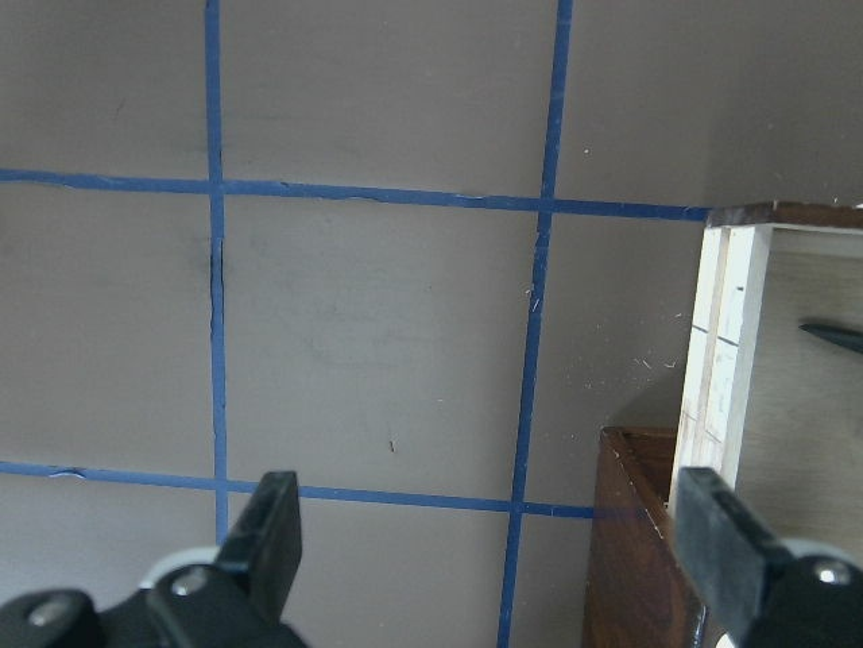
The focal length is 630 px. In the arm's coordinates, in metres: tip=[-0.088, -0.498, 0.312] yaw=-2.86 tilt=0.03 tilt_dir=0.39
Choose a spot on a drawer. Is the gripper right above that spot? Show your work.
Drawer: at (728, 339)
Where the gripper would land: (478, 287)
Offset right in the image ≈ 0.119 m
Offset up in the image ≈ -0.002 m
Image right, in the arm's axes = (cos(yaw), sin(yaw)) = (cos(-2.86), sin(-2.86)) = (-0.961, -0.278)
Image up, in the arm's axes = (-sin(yaw), cos(yaw)) = (0.278, -0.961)
Move = offset right × image right + offset up × image up = 0.119 × (-0.961, -0.278) + (-0.002) × (0.278, -0.961) = (-0.115, -0.031) m
Target = tip + move = (-0.088, -0.498) + (-0.115, -0.031) = (-0.203, -0.529) m
Length of the move = √((-0.115)² + (-0.031)²) = 0.119 m
Lined up (within 0.02 m)? 0.119 ≥ 0.02, so no
